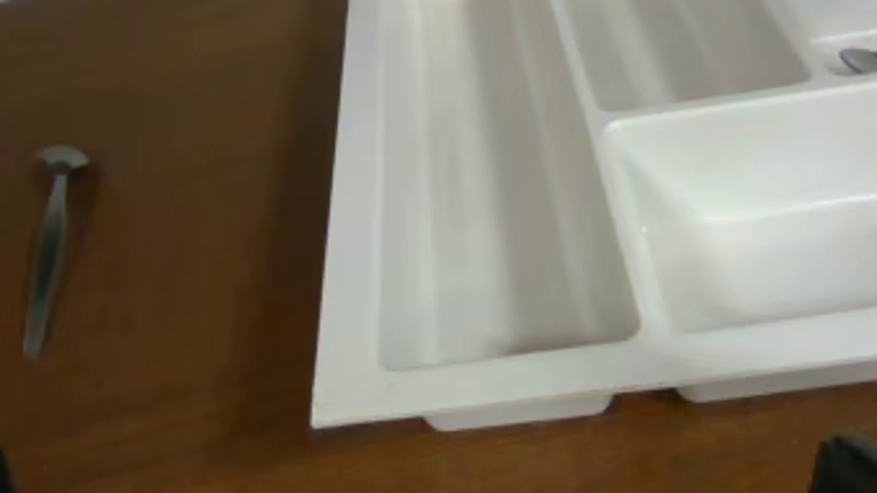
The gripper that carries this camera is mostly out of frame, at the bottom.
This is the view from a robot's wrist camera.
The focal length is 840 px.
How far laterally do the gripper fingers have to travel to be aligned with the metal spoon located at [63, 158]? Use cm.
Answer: Estimate: 17.5 centimetres to the left.
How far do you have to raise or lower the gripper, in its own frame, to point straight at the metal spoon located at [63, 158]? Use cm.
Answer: It's 9.5 centimetres down in the gripper's frame.
